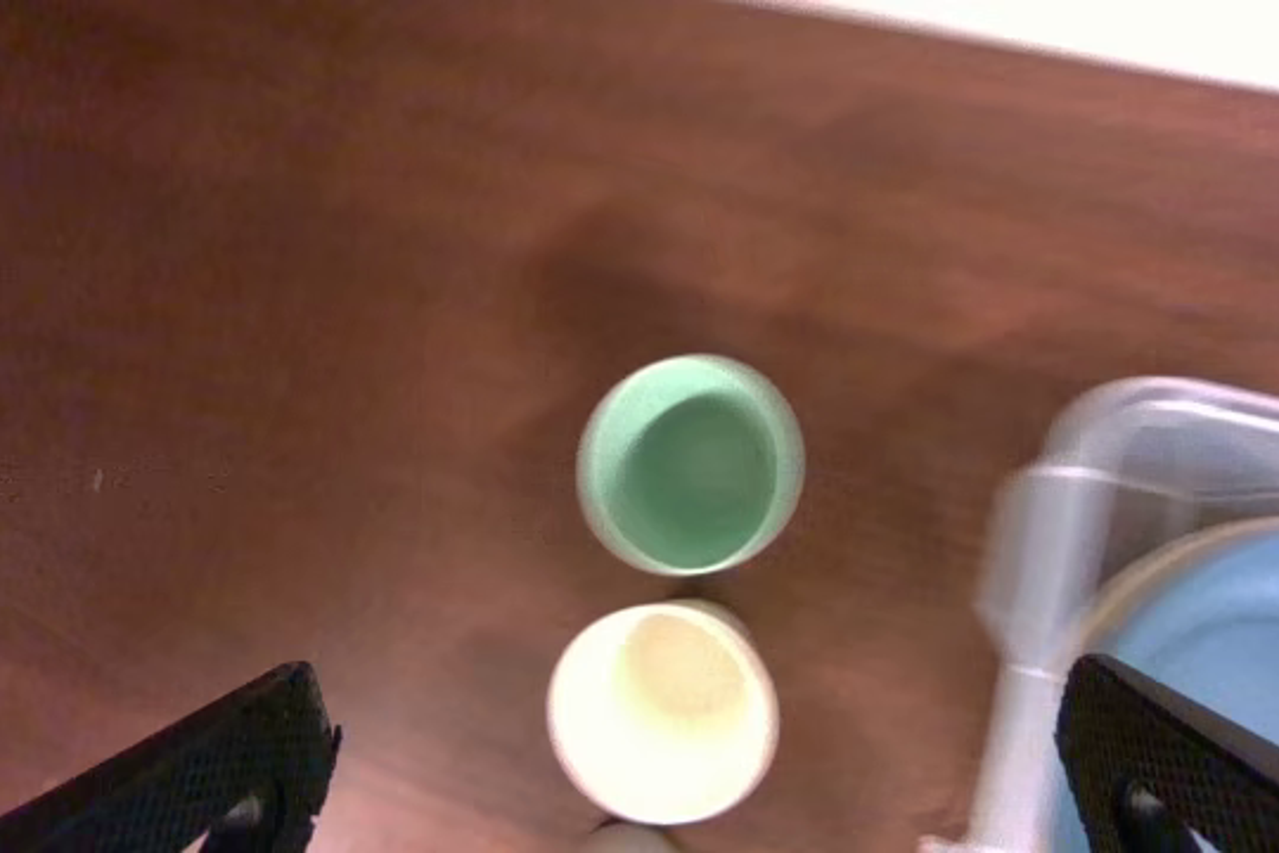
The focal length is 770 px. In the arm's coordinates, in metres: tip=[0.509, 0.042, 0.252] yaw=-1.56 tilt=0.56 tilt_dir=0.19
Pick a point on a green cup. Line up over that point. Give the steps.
Green cup: pixel (692, 460)
Spot straight below the gripper: (763, 557)
Error right in the picture ~ -0.033 m
Error up in the picture ~ 0.044 m
Picture right, in the arm's axes = (cos(yaw), sin(yaw)) = (cos(-1.56), sin(-1.56)) = (0.011, -1.000)
Picture up, in the arm's axes = (-sin(yaw), cos(yaw)) = (1.000, 0.011)
Move = error right * picture right + error up * picture up = -0.033 * (0.011, -1.000) + 0.044 * (1.000, 0.011) = (0.044, 0.033) m
Target = tip + move = (0.509, 0.042) + (0.044, 0.033) = (0.553, 0.075) m
Distance to move = sqrt(0.044**2 + 0.033**2) = 0.055 m
Lined up before moving (within 0.02 m)? 0.055 >= 0.02, so no
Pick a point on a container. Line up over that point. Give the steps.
Container: pixel (1183, 430)
Spot straight below the gripper: (763, 557)
Error right in the picture ~ 0.123 m
Error up in the picture ~ 0.046 m
Picture right, in the arm's axes = (cos(yaw), sin(yaw)) = (cos(-1.56), sin(-1.56)) = (0.011, -1.000)
Picture up, in the arm's axes = (-sin(yaw), cos(yaw)) = (1.000, 0.011)
Move = error right * picture right + error up * picture up = 0.123 * (0.011, -1.000) + 0.046 * (1.000, 0.011) = (0.047, -0.122) m
Target = tip + move = (0.509, 0.042) + (0.047, -0.122) = (0.556, -0.080) m
Distance to move = sqrt(0.047**2 + (-0.122)**2) = 0.131 m
Lined up before moving (within 0.02 m)? 0.131 >= 0.02, so no
